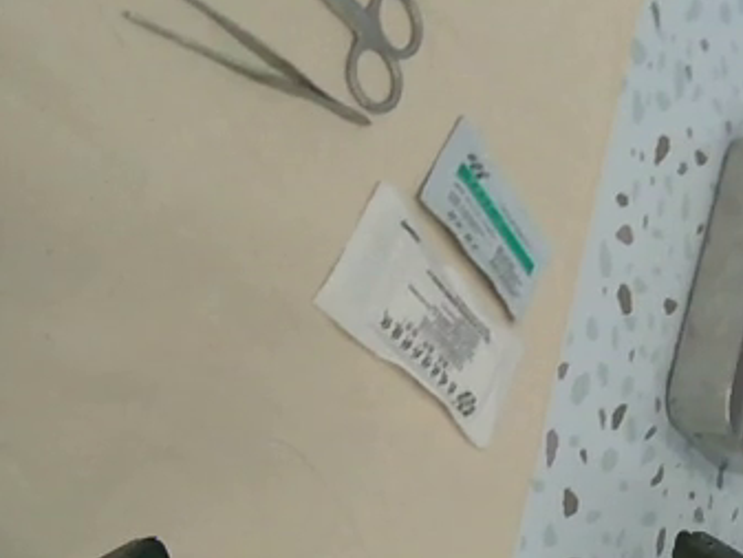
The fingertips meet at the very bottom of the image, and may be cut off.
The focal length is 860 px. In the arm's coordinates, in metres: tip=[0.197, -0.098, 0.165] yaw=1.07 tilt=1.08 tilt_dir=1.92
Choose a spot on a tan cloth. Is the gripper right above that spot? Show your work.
Tan cloth: pixel (45, 241)
Going straight down, the gripper lands at: (21, 447)
Error right in the picture ≈ 0.009 m
Error up in the picture ≈ 0.058 m
Picture right, in the arm's axes = (cos(yaw), sin(yaw)) = (cos(1.07), sin(1.07)) = (0.480, 0.877)
Picture up, in the arm's axes = (-sin(yaw), cos(yaw)) = (-0.877, 0.480)
Move = error right * picture right + error up * picture up = 0.009 * (0.480, 0.877) + 0.058 * (-0.877, 0.480) = (-0.047, 0.036) m
Goal = tip + move = (0.197, -0.098) + (-0.047, 0.036) = (0.150, -0.062) m
Length of the move = sqrt((-0.047)^2 + 0.036^2) = 0.059 m
Lined up (within 0.02 m)? 0.059 >= 0.02, so no
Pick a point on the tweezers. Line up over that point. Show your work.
Tweezers: pixel (285, 76)
Going straight down, the gripper lands at: (21, 447)
Error right in the picture ≈ 0.097 m
Error up in the picture ≈ 0.120 m
Picture right, in the arm's axes = (cos(yaw), sin(yaw)) = (cos(1.07), sin(1.07)) = (0.480, 0.877)
Picture up, in the arm's axes = (-sin(yaw), cos(yaw)) = (-0.877, 0.480)
Move = error right * picture right + error up * picture up = 0.097 * (0.480, 0.877) + 0.120 * (-0.877, 0.480) = (-0.059, 0.143) m
Goal = tip + move = (0.197, -0.098) + (-0.059, 0.143) = (0.138, 0.045) m
Length of the move = sqrt((-0.059)^2 + 0.143^2) = 0.155 m
Already lined up (within 0.02 m)? 0.155 >= 0.02, so no
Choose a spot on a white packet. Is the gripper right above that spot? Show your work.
White packet: pixel (393, 294)
Going straight down, the gripper lands at: (21, 447)
Error right in the picture ≈ 0.149 m
Error up in the picture ≈ 0.044 m
Picture right, in the arm's axes = (cos(yaw), sin(yaw)) = (cos(1.07), sin(1.07)) = (0.480, 0.877)
Picture up, in the arm's axes = (-sin(yaw), cos(yaw)) = (-0.877, 0.480)
Move = error right * picture right + error up * picture up = 0.149 * (0.480, 0.877) + 0.044 * (-0.877, 0.480) = (0.033, 0.152) m
Goal = tip + move = (0.197, -0.098) + (0.033, 0.152) = (0.230, 0.054) m
Length of the move = sqrt(0.033^2 + 0.152^2) = 0.156 m
Lined up (within 0.02 m)? 0.156 >= 0.02, so no
